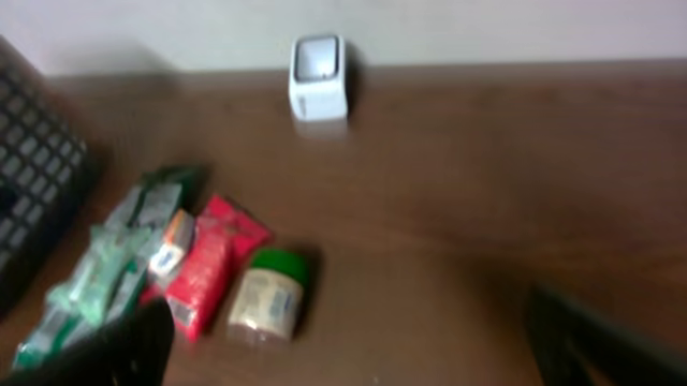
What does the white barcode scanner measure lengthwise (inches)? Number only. 5.1
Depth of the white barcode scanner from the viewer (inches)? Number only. 21.2
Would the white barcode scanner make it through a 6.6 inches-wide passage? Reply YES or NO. YES
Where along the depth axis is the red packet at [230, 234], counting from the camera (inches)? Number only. 16.7
